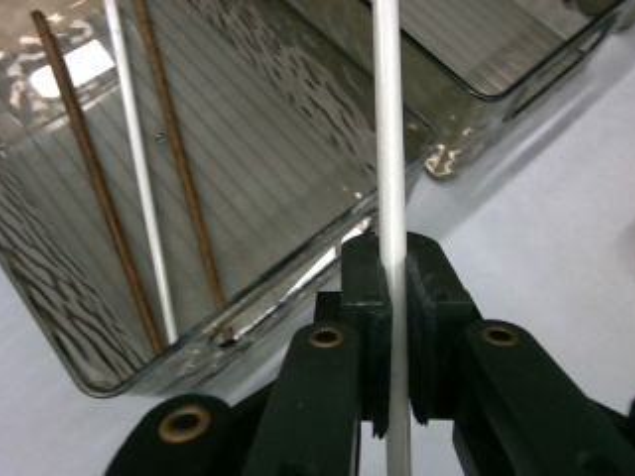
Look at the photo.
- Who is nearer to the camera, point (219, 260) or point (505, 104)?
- point (505, 104)
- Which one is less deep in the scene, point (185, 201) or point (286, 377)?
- point (286, 377)
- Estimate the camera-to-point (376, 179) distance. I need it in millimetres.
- 244 mm
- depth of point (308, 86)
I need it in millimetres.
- 231 mm
